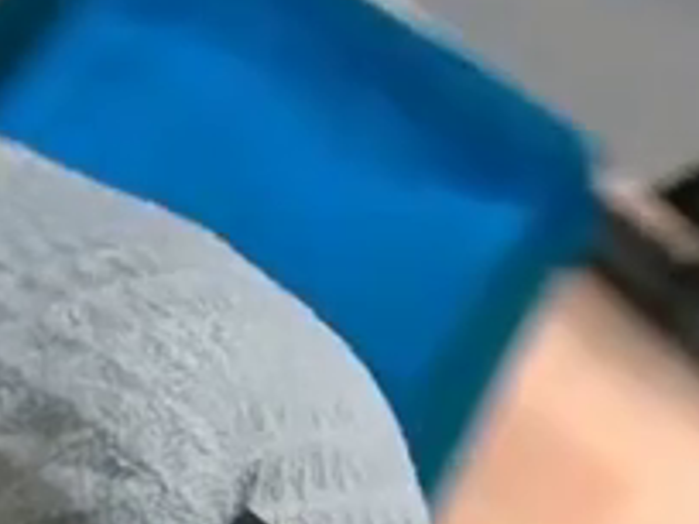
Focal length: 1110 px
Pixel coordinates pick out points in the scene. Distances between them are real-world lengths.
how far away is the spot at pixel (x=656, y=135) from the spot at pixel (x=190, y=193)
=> 134.9 cm
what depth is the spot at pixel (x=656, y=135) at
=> 160.5 cm
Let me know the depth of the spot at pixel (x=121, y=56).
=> 34.1 cm
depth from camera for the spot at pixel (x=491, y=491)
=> 38.7 cm
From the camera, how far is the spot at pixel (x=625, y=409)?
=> 41.7 cm
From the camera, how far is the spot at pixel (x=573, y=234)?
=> 35.9 cm
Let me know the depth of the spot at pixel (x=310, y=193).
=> 35.1 cm
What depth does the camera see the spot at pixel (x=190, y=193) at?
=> 33.5 cm
